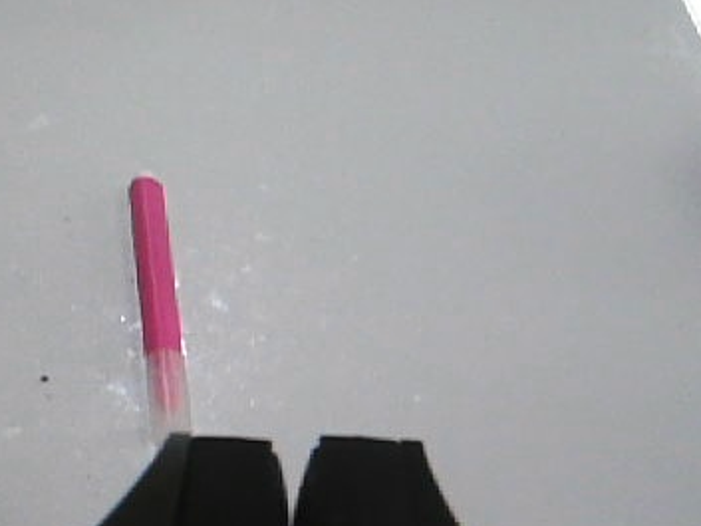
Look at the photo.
So how far away from us is the spot at column 447, row 401 in this picture?
[A] 1.448m
[B] 0.394m
[C] 2.778m
[D] 0.755m
B
Compute the depth difference, the spot at column 183, row 133 minus the spot at column 360, row 459.
[A] 0.726m
[B] 1.457m
[C] 0.362m
C
Is the spot at column 173, row 2 or is the spot at column 414, row 378 the farther one from the camera?
[A] the spot at column 173, row 2
[B] the spot at column 414, row 378
A
In this picture, how far from the camera is the spot at column 147, row 50?
[A] 0.246m
[B] 0.059m
[C] 0.120m
[D] 0.505m
D
How far from the camera would you say the spot at column 616, row 60 is?
[A] 1.057m
[B] 0.738m
[C] 0.516m
[D] 0.360m
C
